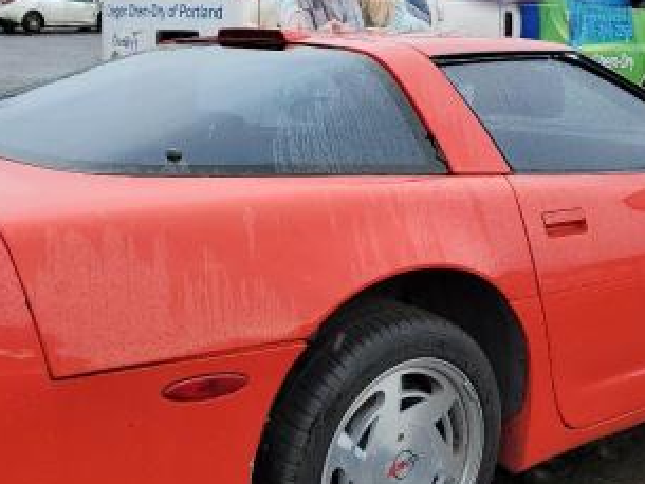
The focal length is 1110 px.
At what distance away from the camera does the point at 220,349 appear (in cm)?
223

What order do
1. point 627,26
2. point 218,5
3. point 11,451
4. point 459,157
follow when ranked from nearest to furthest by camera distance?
point 11,451, point 459,157, point 218,5, point 627,26

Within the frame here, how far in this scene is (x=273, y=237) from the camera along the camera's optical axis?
2.37 metres

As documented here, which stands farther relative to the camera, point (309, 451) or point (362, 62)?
point (362, 62)

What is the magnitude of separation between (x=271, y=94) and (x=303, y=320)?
72cm

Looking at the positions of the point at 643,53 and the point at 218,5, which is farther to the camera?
the point at 643,53

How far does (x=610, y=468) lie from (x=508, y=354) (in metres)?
0.90

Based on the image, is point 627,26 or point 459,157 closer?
point 459,157

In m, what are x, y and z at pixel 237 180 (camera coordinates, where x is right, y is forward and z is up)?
(-0.19, 2.46, 0.13)

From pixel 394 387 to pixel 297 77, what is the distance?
2.83 feet

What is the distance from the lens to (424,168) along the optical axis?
110 inches

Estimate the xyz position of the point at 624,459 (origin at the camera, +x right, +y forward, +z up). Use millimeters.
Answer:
(978, 3572, -705)

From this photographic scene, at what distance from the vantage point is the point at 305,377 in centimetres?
244

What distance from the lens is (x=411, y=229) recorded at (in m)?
2.61

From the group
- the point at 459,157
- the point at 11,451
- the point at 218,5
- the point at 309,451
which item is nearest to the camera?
the point at 11,451

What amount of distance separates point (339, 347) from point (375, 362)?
0.29 ft

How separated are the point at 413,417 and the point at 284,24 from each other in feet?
18.7

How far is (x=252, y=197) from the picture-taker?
7.88 feet

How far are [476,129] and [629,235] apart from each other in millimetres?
536

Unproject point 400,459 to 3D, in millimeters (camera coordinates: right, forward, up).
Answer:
(187, 2635, -520)

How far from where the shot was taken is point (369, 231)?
253cm

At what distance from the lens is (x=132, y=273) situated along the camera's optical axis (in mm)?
2157

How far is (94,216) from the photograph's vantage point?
2.17 m
